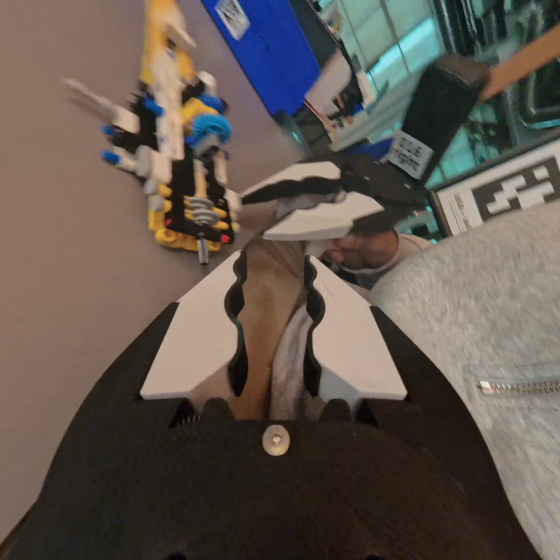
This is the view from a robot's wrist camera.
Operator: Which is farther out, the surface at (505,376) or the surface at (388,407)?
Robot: The surface at (505,376)
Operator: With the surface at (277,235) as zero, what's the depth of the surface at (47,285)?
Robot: -6.4 cm
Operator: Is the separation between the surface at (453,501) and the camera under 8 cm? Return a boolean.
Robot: True
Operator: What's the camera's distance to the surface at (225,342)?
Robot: 7.7 cm
